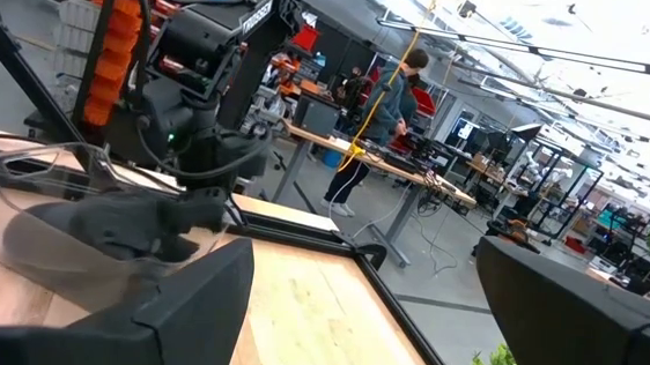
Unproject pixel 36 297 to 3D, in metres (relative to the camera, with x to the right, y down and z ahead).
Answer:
(-0.315, 0.126, 0.405)

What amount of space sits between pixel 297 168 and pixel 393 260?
3.621 feet

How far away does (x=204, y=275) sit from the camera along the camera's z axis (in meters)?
0.080

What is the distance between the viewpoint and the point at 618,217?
429.6 cm

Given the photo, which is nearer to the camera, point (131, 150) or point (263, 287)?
point (131, 150)

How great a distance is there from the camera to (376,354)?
57.9cm

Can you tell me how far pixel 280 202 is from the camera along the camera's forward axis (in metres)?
2.876

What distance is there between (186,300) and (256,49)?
0.593 meters

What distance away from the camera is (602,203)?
457.3cm

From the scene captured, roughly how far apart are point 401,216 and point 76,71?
2561mm

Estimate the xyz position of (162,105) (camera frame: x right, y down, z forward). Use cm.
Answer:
(-15.3, -7.2, 35.5)

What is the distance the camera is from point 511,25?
475.4cm

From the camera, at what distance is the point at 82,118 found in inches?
92.54

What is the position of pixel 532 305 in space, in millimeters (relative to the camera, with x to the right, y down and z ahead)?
(45, 27, 80)

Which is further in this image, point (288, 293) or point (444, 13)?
point (444, 13)

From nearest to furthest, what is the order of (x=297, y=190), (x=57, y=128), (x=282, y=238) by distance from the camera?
1. (x=57, y=128)
2. (x=282, y=238)
3. (x=297, y=190)

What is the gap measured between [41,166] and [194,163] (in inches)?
12.65

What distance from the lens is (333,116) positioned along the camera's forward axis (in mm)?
2546

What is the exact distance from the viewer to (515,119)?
5.184 m

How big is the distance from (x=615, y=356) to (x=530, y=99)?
5701 millimetres

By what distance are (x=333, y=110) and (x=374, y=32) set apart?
10.563ft

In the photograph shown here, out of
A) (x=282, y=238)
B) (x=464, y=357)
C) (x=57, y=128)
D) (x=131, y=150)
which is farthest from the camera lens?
(x=464, y=357)

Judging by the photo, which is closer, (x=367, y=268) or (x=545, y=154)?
(x=367, y=268)
